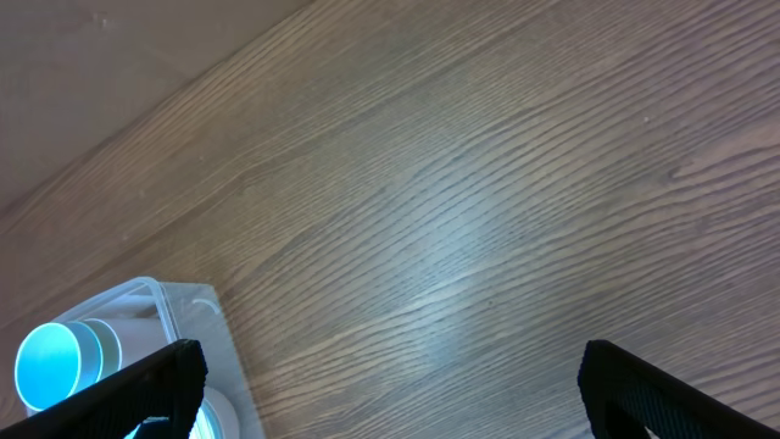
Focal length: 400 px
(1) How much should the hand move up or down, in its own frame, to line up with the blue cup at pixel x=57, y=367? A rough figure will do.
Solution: I'd say 205mm down.
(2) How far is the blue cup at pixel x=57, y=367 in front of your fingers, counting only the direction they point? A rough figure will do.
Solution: Roughly 198mm ahead of the tips.
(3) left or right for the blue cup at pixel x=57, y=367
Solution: Left.
